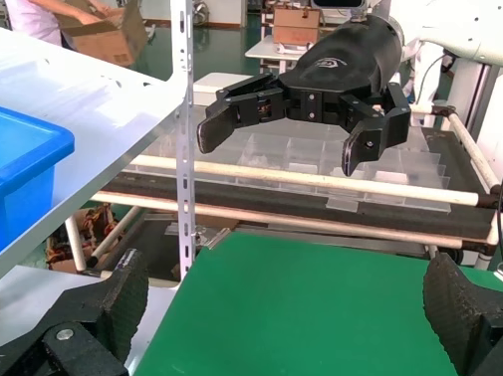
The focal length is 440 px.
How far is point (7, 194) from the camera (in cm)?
27.4
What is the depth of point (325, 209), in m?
0.97
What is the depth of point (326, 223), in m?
0.96
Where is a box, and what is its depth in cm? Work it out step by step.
Pixel: (297, 20)
Opposite edges: (274, 25), (318, 27)
Apparent size = sqrt((318 - 274)**2 + (27 - 25)**2) = 44 px
Physical size ~ 32.5 cm
Depth = focal length * physical size / apparent size = 440 * 32.5 / 44 = 325.0 cm
